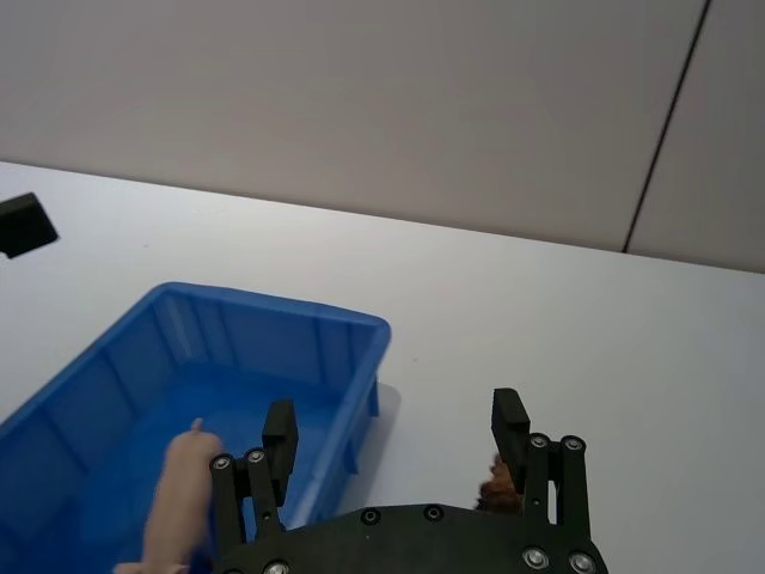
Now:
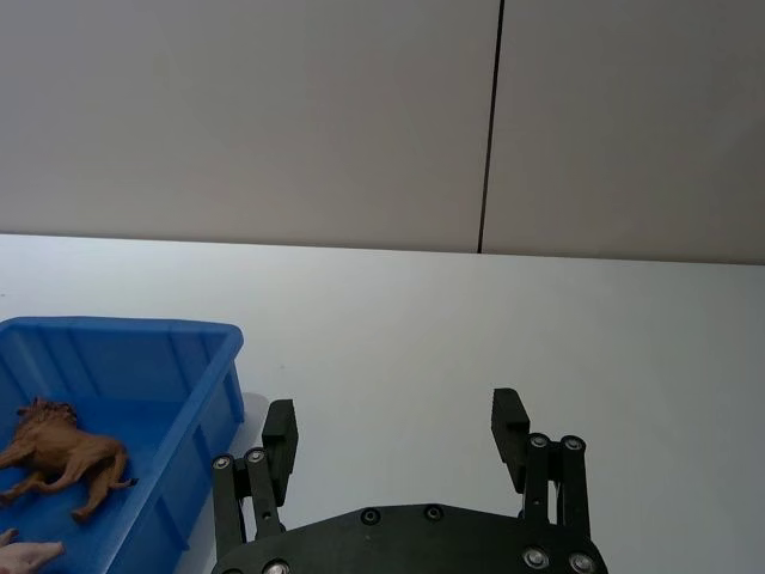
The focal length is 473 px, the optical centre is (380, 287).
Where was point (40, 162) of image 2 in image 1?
[182, 117]
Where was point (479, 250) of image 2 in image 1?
[626, 248]
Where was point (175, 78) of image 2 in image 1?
[323, 38]
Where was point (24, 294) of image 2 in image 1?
[164, 248]
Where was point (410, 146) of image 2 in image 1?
[570, 128]
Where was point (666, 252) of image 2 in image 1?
out of view
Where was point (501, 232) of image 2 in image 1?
[658, 232]
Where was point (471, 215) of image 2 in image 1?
[626, 211]
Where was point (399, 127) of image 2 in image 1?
[561, 105]
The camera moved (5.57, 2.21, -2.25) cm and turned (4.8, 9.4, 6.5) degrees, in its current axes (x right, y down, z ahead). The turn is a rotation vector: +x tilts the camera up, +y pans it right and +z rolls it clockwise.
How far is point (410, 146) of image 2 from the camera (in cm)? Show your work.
Match in image 1: (570, 128)
Lens distortion: small
Without the rotation = (570, 128) rotated by (-4.8, -9.4, -6.5) degrees = (466, 163)
Parallax in x = 466 - 410 = 56 px
Pixels from centre = 466 - 380 = 86 px
Depth = (focal length × move right - pixels from centre × move ahead) / parallax = (473 × 5.57 - 86 × (-2.25)) / 56 = (2634.61 - (-193.5)) / 56 = 2828.11 / 56 = 50.5 cm
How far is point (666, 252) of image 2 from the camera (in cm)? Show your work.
Match in image 1: out of view, so can't triangulate
Depth by eye ≈ 52.8 cm
